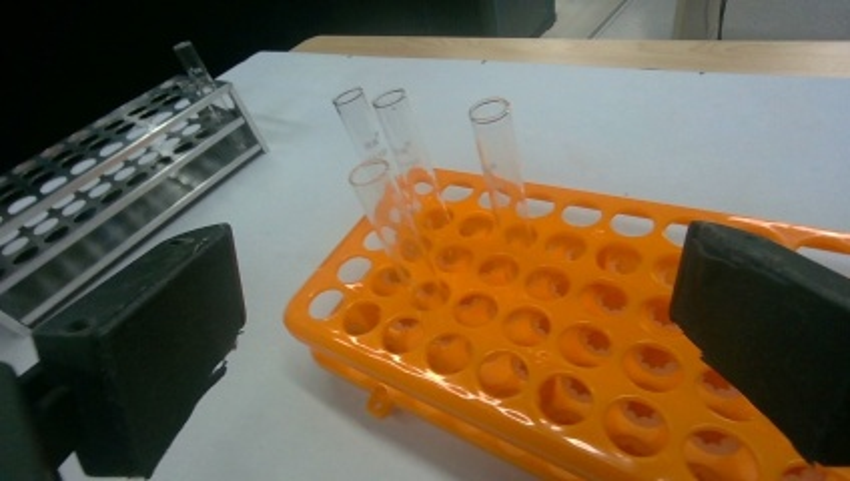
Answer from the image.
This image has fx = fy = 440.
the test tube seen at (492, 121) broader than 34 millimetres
No.

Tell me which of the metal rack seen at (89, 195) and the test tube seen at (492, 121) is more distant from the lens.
metal rack

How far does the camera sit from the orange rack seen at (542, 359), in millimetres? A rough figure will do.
159

